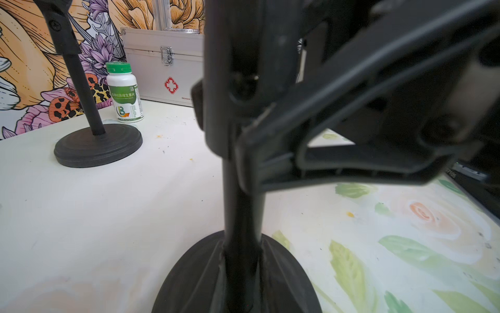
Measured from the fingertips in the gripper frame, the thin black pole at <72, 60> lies 224 mm to the left, 84 mm up and 190 mm forward.
